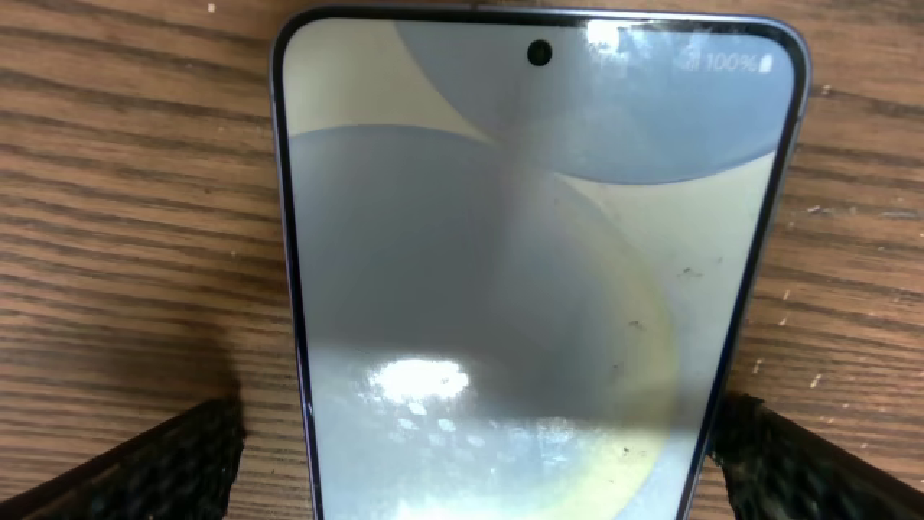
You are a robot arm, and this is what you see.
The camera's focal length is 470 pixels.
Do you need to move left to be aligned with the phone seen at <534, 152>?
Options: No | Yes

No

